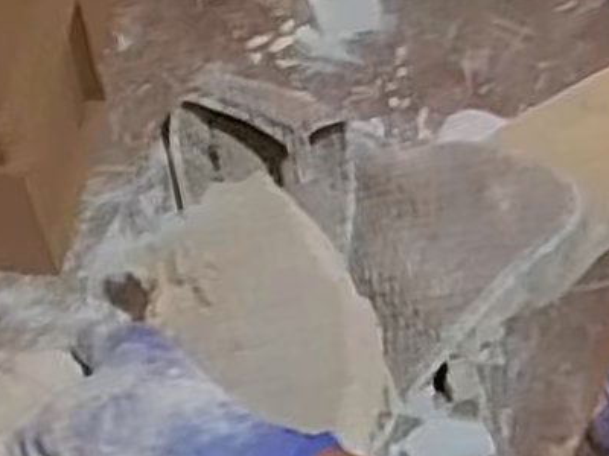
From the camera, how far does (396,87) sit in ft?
2.248

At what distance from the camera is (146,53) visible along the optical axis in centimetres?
69.1

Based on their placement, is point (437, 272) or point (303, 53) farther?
point (303, 53)

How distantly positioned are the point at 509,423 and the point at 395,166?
139 mm

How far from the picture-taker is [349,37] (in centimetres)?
69.9

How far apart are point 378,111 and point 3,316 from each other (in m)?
0.235

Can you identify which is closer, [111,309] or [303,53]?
[111,309]

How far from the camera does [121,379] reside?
0.437 metres

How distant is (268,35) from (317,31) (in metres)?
0.029

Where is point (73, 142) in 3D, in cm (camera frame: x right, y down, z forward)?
(-12.5, -4.7, 64.1)

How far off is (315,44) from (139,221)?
0.497ft

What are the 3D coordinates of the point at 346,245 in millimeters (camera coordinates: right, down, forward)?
(21, 9, 613)

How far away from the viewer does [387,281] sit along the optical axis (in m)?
0.598

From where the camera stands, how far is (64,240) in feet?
2.073

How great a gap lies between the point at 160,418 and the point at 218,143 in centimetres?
24.5

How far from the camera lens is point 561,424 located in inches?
23.59

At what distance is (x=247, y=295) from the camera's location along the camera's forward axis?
533 millimetres

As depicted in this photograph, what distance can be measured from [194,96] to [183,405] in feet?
0.771

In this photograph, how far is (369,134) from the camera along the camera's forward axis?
0.668 m

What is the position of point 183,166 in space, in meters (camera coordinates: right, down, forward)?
(-0.066, -0.034, 0.650)
